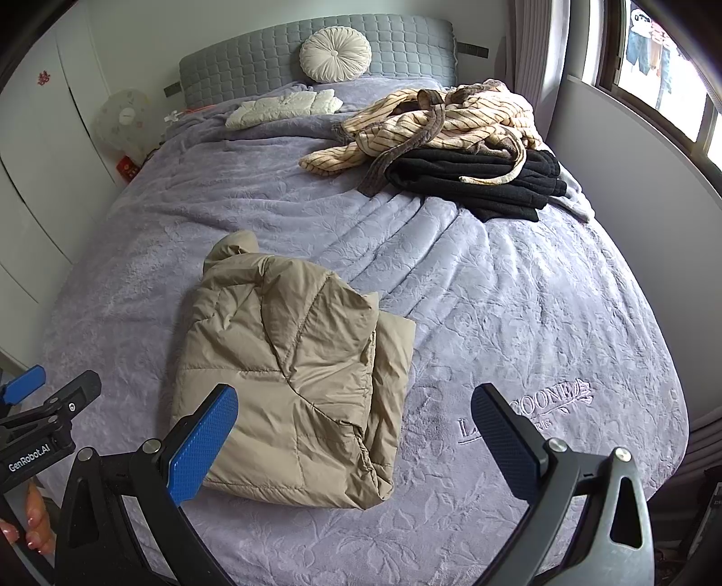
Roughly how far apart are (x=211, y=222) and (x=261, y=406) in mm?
528

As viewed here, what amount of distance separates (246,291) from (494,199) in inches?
19.92

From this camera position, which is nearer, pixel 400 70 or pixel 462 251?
pixel 462 251

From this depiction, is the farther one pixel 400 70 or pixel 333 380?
pixel 400 70

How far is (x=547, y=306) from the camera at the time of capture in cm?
38.2

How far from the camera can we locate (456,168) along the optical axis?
19.62 inches

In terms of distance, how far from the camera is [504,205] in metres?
0.497

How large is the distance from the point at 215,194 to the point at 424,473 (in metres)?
0.815

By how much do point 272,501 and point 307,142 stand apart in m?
0.950

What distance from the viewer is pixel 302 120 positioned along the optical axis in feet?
2.617

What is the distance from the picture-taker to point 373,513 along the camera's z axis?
25.8cm

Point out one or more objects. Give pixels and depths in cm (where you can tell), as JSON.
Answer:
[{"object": "folded black garment", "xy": [475, 194], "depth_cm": 49.7}, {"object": "cover", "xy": [533, 406], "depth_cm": 30.2}, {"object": "crumpled cream striped robe", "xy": [447, 122], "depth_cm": 47.5}, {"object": "person", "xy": [32, 525]}]

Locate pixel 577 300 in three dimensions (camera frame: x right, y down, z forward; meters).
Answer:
(0.402, -0.009, 0.378)

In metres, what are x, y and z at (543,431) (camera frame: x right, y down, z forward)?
(0.257, 0.171, 0.281)

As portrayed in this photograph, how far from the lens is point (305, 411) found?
0.259 meters

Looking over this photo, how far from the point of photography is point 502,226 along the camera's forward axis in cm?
49.8

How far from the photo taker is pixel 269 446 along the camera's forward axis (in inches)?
9.76

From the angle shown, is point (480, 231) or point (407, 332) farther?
point (480, 231)
